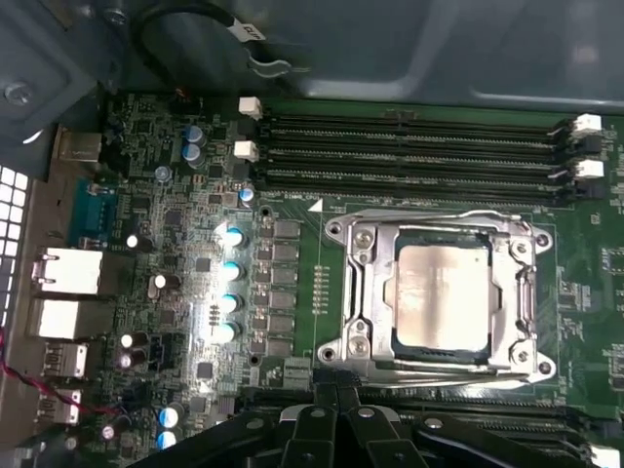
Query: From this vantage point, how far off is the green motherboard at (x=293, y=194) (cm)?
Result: ~18.2 centimetres
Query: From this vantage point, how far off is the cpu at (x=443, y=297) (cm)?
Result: ~16.6 centimetres
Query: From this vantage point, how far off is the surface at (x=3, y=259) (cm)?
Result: ~13.5 centimetres
